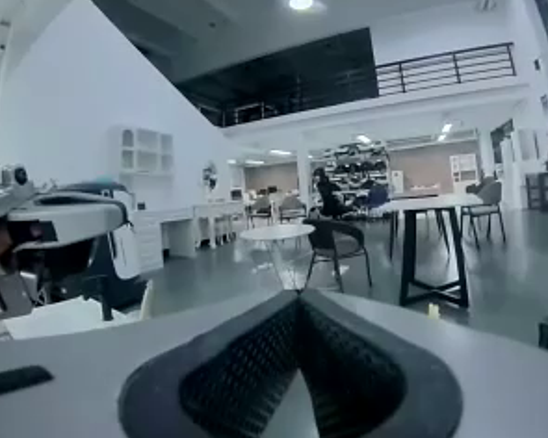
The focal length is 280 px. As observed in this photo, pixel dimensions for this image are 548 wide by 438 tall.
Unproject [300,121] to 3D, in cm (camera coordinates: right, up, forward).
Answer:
(63.7, 243.1, 667.8)

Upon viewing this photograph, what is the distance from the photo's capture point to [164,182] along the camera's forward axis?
4261mm

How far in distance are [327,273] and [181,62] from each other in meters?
8.615

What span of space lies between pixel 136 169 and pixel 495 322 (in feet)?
13.689

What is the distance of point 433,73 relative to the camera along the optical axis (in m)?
5.203

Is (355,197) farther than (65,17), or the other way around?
(355,197)

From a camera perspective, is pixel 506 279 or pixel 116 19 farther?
pixel 116 19

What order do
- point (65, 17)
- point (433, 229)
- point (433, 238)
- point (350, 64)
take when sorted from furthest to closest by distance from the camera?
point (350, 64)
point (433, 229)
point (433, 238)
point (65, 17)

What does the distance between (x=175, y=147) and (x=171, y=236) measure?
4.788 feet

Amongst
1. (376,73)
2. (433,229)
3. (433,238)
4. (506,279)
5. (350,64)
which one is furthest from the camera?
(350,64)

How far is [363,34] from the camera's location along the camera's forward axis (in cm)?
602.8

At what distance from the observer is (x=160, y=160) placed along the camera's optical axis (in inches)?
161.27

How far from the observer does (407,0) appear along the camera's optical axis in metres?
4.992

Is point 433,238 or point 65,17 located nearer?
point 65,17

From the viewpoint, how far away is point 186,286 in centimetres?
295.8

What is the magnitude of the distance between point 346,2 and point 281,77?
300.9 cm

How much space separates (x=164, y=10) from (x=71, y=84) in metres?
5.178

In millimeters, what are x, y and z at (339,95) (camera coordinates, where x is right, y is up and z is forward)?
(1719, 3252, 6773)

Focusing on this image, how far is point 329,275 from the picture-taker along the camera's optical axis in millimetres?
2938

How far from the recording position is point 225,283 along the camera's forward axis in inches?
119.48

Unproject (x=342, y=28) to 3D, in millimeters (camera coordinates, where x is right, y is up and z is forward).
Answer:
(1718, 4822, 5901)

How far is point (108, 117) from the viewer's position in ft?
11.121

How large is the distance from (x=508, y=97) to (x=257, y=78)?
706.7cm
